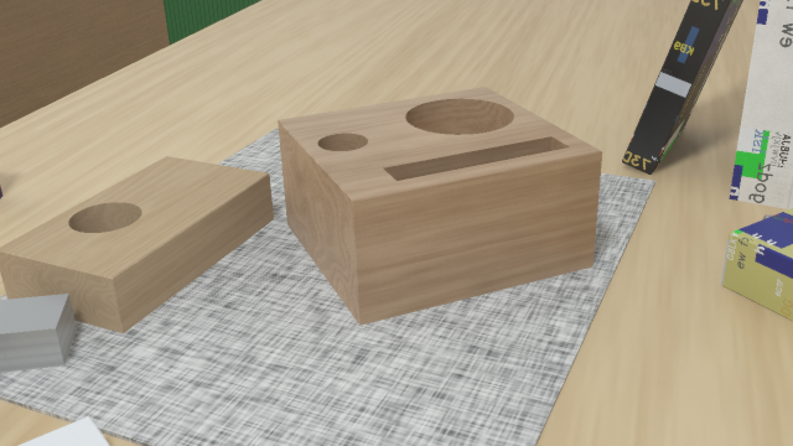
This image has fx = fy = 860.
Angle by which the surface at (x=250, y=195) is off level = 89°
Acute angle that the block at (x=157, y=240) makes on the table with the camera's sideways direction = 65°
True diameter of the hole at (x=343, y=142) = 22 millimetres
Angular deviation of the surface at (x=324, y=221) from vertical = 0°
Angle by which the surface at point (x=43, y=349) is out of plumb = 0°
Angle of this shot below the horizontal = 26°
